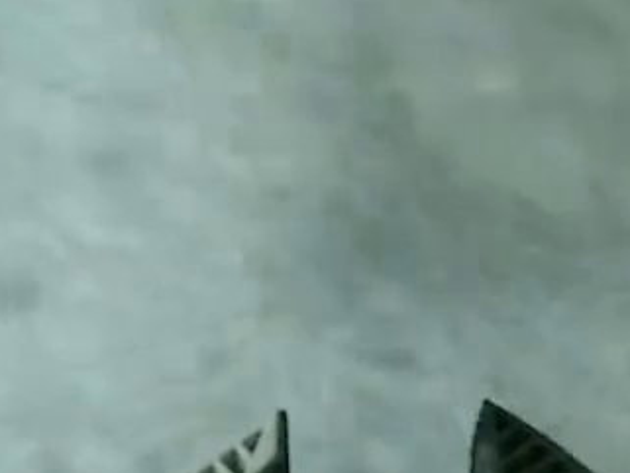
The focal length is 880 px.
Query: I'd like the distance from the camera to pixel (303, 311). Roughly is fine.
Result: 6 inches
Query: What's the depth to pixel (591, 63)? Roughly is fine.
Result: 6 inches
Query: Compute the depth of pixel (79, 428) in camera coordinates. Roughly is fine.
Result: 6 inches
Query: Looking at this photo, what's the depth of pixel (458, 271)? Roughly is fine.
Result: 6 inches
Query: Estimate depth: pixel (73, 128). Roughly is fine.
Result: 6 inches
